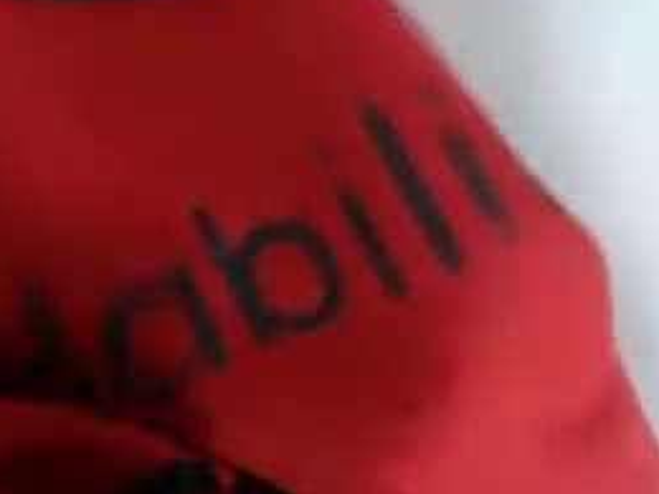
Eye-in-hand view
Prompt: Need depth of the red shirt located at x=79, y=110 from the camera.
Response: Roughly 137 millimeters.

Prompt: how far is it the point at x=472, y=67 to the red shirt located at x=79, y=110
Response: About 51 millimeters.

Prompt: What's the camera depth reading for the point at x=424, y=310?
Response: Roughly 142 millimeters.

